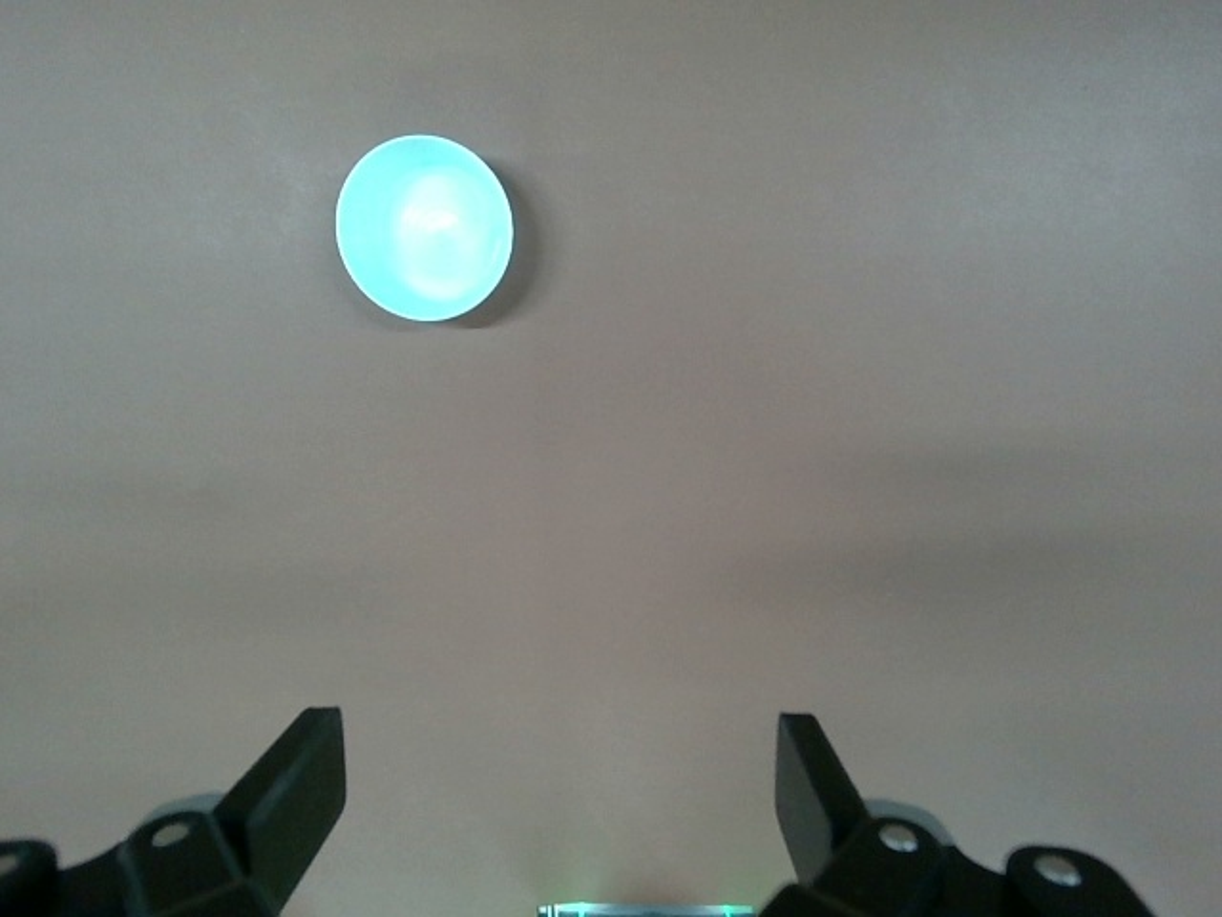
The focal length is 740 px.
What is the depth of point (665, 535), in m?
0.58
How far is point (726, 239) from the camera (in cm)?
53.1
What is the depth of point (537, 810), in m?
0.64
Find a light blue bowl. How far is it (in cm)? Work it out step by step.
Location: (422, 211)
Edges: (424, 136), (424, 319)
Size in pixels = 319 - 136 = 183 px
Physical size ≈ 12.1 cm
Depth = focal length · physical size / size in pixels = 740 · 12.1 / 183 = 48.9 cm
